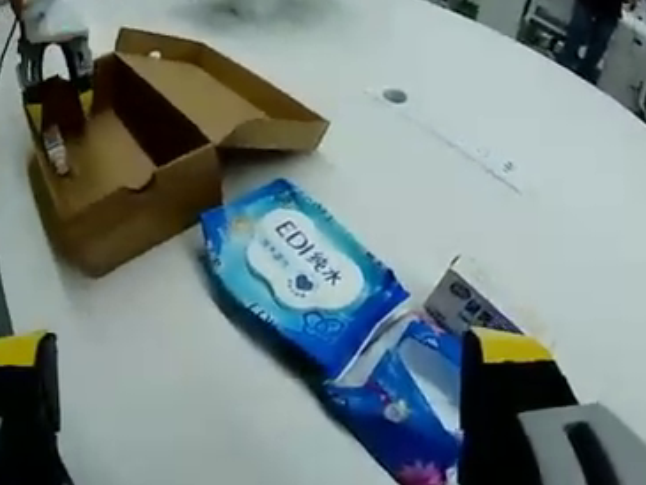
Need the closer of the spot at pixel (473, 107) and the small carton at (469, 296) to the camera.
The small carton at (469, 296).

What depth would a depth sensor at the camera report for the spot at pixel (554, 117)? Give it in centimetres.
58.6 centimeters.

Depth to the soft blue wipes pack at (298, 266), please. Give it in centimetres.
31.3 centimeters.

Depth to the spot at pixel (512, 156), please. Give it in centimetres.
49.5 centimeters.

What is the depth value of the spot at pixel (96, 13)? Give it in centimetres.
75.9 centimeters.

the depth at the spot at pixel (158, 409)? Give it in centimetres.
25.6 centimeters.

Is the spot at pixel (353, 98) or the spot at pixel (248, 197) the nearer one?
The spot at pixel (248, 197).

